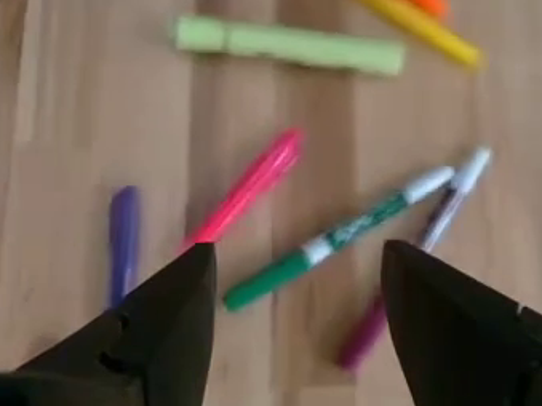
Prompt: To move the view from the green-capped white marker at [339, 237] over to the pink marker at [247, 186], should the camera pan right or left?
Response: Left.

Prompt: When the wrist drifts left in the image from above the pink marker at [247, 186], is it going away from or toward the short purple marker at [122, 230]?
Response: Toward.

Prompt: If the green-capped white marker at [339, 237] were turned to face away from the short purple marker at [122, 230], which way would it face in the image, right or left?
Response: Right.

